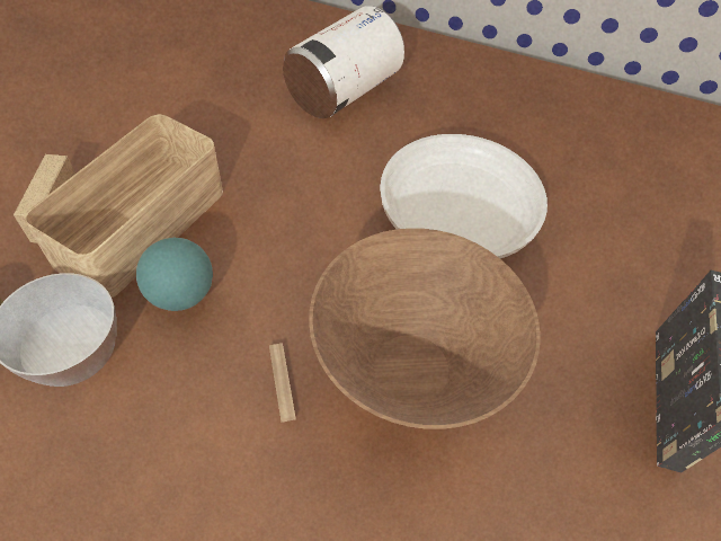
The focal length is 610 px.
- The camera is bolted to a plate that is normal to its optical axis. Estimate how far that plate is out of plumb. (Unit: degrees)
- roughly 55 degrees
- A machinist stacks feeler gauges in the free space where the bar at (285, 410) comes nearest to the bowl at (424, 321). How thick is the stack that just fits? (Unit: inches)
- roughly 2 inches
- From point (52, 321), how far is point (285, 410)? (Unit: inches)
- roughly 8 inches
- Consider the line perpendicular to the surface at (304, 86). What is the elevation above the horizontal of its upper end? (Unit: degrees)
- roughly 0 degrees
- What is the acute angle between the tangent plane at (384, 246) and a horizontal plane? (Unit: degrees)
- roughly 65 degrees
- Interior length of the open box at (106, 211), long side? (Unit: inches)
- roughly 6 inches
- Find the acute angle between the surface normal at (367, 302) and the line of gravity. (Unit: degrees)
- roughly 57 degrees
